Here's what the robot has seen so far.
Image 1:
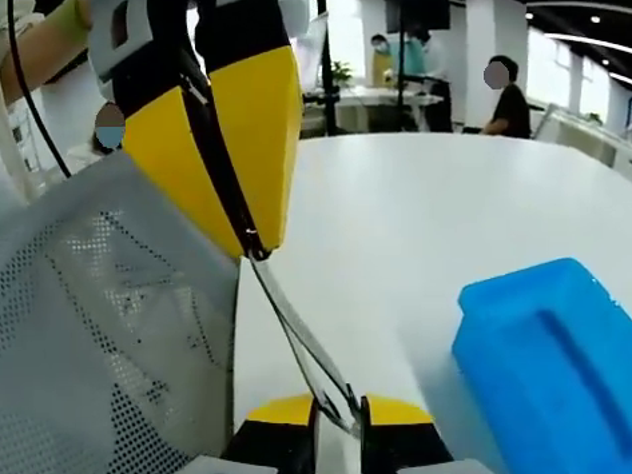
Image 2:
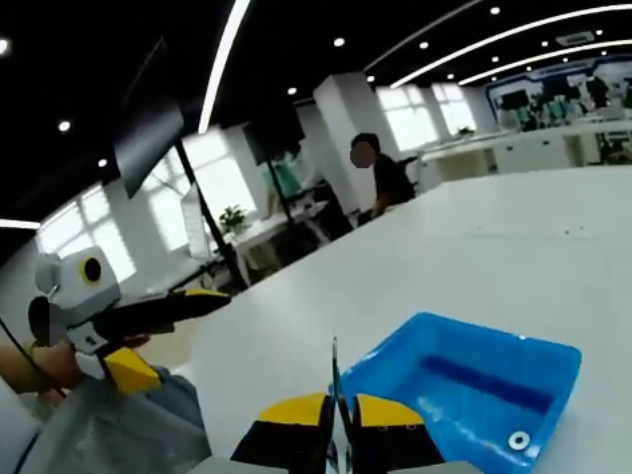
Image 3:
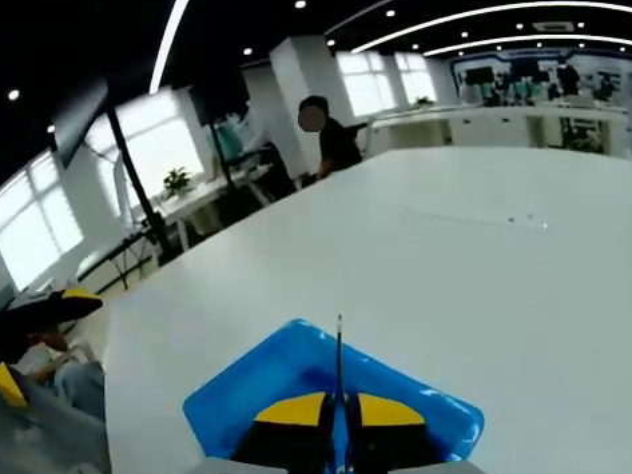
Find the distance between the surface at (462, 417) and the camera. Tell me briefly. About 10.5 centimetres from the camera.
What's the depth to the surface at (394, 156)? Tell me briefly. 99.4 centimetres from the camera.
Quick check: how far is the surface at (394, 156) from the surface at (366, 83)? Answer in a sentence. It's about 480.7 centimetres.
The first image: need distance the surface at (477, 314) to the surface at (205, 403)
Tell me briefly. About 18.7 centimetres apart.
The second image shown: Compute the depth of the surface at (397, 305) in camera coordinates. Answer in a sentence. That's 39.1 centimetres.
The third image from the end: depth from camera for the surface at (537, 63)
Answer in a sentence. It's roughly 297.2 centimetres from the lens.
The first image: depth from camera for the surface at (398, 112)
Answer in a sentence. It's about 176.7 centimetres away.
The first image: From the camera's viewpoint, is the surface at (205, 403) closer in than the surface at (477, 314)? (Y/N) N
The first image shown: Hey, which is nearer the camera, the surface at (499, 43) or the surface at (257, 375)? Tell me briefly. the surface at (257, 375)
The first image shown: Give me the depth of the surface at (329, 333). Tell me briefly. 19.3 centimetres.
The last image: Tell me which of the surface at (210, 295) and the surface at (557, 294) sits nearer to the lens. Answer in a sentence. The surface at (557, 294) is the nearer one.
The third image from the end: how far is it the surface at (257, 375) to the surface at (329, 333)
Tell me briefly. Just about 6.0 centimetres.
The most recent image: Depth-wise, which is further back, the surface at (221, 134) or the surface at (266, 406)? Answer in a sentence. That's the surface at (221, 134).
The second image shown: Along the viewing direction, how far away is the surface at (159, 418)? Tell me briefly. Looks like 23.5 centimetres.
